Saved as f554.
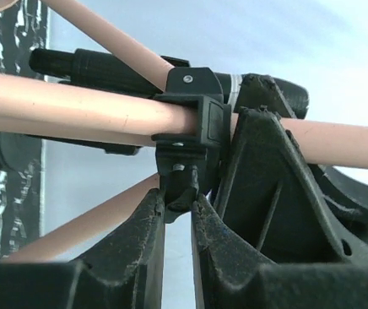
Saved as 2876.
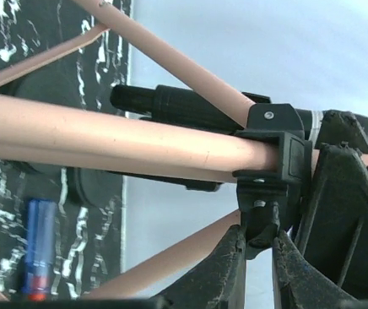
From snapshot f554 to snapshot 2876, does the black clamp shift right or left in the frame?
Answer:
right
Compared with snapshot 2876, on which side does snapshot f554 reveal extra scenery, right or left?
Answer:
right
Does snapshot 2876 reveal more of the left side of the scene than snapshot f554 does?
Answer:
yes
